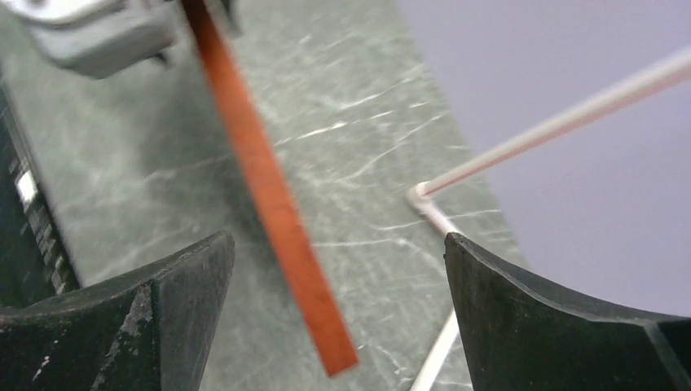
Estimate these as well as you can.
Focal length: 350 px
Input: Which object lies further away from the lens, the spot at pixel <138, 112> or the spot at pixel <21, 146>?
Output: The spot at pixel <138, 112>
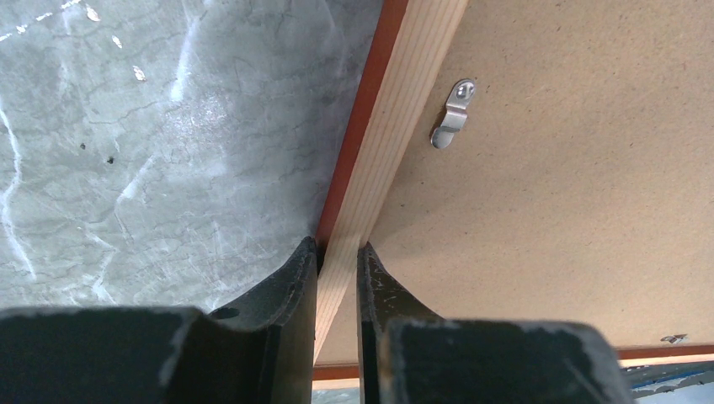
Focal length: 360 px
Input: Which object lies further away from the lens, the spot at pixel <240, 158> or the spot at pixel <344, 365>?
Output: The spot at pixel <344, 365>
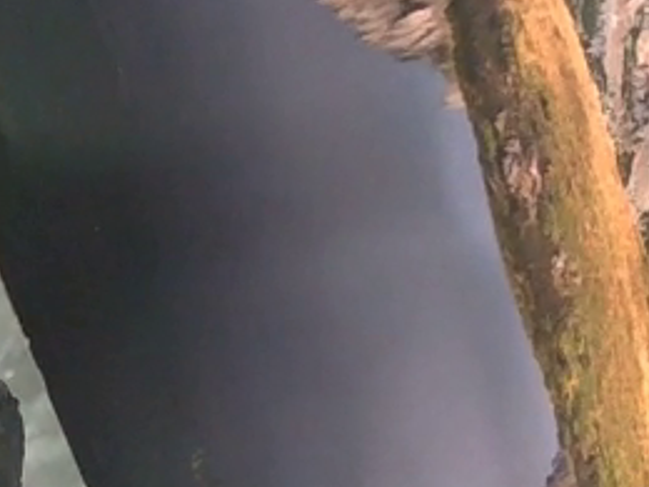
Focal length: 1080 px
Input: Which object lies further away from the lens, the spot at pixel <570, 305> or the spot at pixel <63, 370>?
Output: The spot at pixel <570, 305>
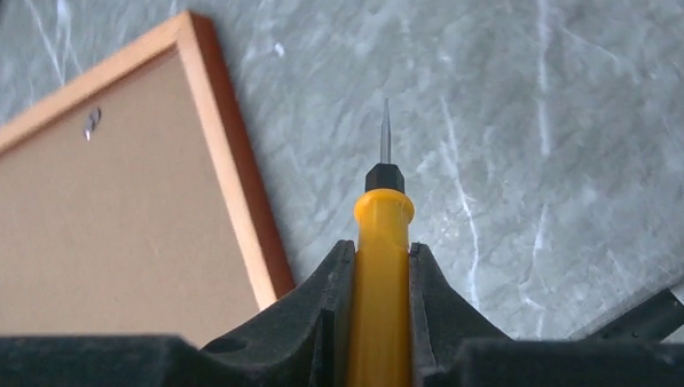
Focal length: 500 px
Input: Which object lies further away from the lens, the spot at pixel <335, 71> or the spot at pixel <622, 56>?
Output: The spot at pixel <335, 71>
